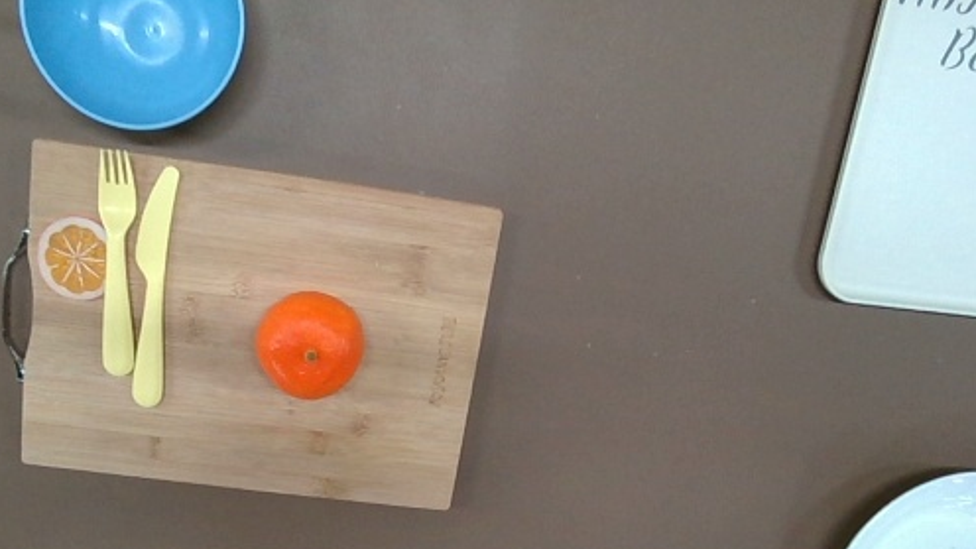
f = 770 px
Input: Can the hand, opened 0.15 m, get around the orange at (309, 339)? (yes/no)
Output: yes
Input: What's the camera's distance to the orange at (309, 339)?
Output: 0.506 m
Input: The wooden cutting board at (256, 235) is how far from the camera?
Output: 0.540 m
Input: Calculate the distance from the wooden cutting board at (256, 235) to the orange at (309, 339).
Output: 0.093 m
